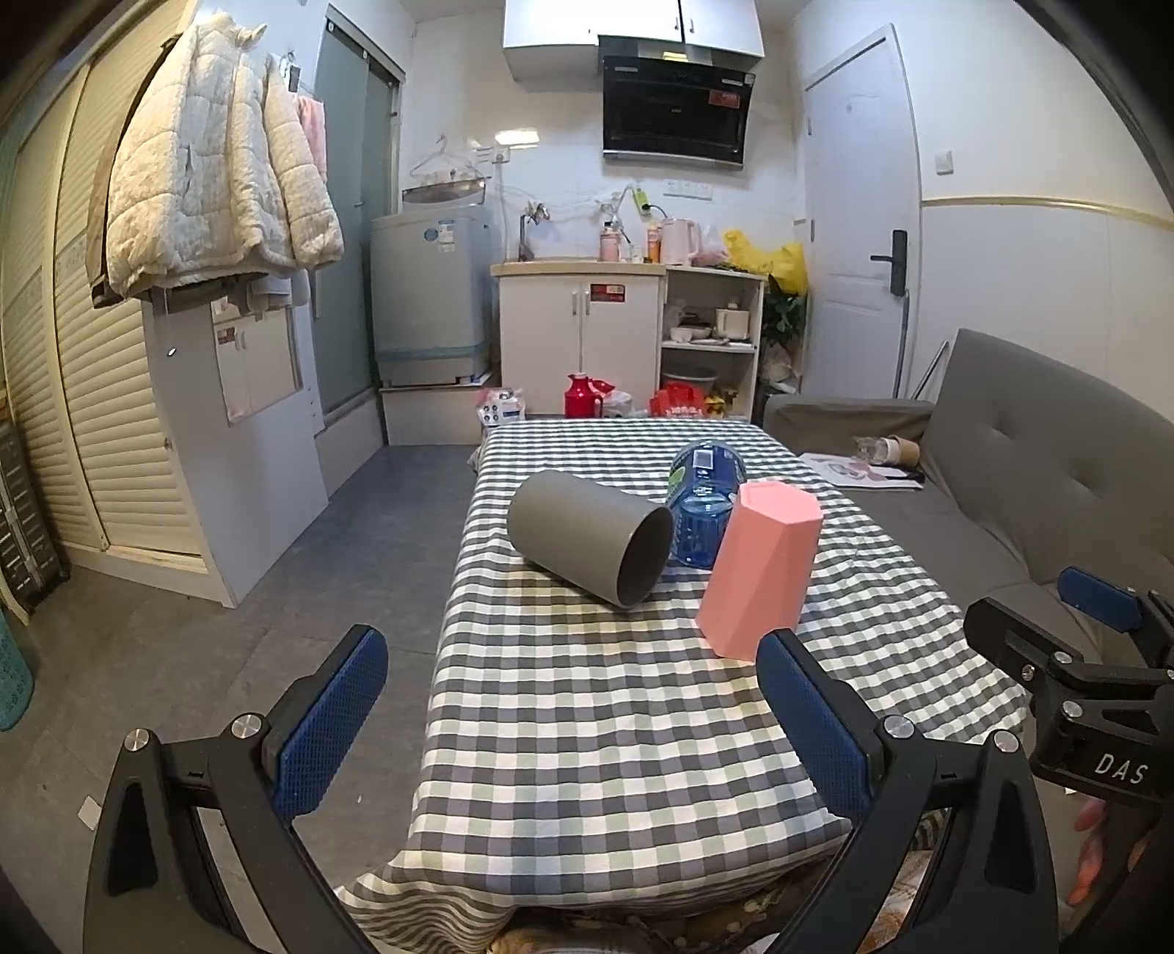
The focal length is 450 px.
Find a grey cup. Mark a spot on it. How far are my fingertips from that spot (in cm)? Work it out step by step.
Where the fingertips would meet: at (570, 620), depth: about 13.1 cm
Grey cup: at (601, 538), depth: about 26.9 cm
Forward = object depth - fingertip depth = 26.9 - 13.1 = 13.8 cm
Right of the fingertips: about 1.8 cm
Down from the fingertips: about -1.4 cm
Distance = sqrt(forward^2 + right^2 + down^2) = sqrt(13.8^2 + 1.8^2 + (-1.4)^2) = 14.0 cm
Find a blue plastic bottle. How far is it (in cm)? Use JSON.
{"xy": [706, 475], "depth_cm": 32.8}
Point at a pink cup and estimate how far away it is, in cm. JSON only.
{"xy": [760, 577], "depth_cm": 22.4}
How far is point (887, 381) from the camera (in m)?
1.341
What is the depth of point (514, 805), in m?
0.171
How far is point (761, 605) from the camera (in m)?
0.230
